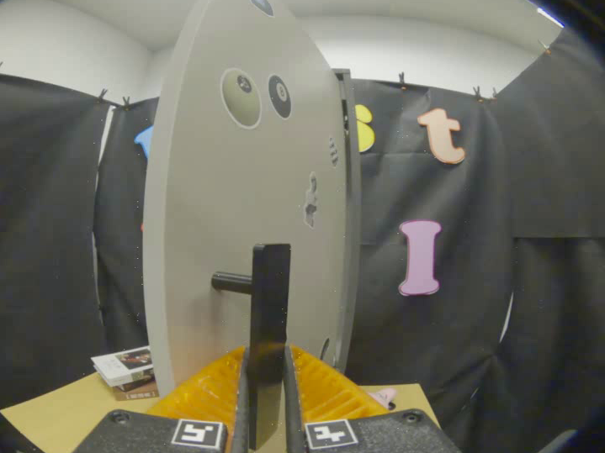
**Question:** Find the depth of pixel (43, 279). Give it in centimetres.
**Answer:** Close to 68.6 centimetres.

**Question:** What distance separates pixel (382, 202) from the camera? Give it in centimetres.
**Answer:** About 98.6 centimetres.

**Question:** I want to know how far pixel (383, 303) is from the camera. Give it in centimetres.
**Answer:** Its depth is about 96.4 centimetres.

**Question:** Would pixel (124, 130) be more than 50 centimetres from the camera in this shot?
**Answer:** Yes.

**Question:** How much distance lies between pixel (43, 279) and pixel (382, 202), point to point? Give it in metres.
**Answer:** Straight line: 1.403 metres.

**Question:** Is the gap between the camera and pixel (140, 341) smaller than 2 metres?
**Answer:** Yes.

